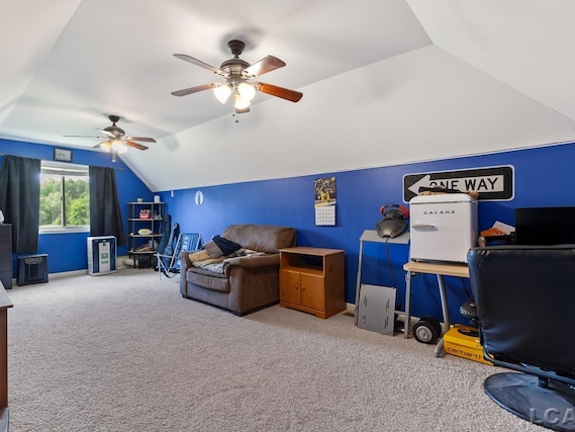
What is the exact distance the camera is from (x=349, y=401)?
1.90 m

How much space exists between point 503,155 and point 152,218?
20.9 ft

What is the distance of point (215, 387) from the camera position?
6.70ft

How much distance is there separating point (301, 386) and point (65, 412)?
1.48 metres

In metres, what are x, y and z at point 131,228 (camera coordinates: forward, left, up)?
(6.58, 3.51, -0.27)

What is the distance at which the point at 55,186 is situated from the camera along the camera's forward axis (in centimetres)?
563

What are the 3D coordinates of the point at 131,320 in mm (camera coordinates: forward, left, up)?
(3339, 1779, -1187)

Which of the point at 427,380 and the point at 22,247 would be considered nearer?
the point at 427,380

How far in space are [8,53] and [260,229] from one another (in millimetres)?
3157

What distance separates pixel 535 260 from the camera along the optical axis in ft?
4.86

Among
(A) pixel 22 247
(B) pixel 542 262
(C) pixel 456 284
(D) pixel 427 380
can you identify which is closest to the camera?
(B) pixel 542 262

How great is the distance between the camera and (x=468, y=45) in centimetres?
207

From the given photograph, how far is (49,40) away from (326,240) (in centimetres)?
337

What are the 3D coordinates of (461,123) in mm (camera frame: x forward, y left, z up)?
(2775, -1584, 841)

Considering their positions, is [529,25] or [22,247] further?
[22,247]

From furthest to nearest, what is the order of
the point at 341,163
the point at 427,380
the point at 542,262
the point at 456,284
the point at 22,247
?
the point at 22,247
the point at 341,163
the point at 456,284
the point at 427,380
the point at 542,262

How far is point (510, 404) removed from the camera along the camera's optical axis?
1.85m

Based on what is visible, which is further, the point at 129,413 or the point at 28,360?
the point at 28,360

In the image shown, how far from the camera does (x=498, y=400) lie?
190 cm

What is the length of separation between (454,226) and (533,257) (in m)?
1.13

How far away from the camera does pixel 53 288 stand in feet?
15.4

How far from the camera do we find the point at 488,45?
1.94 m

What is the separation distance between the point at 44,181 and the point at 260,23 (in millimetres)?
5613
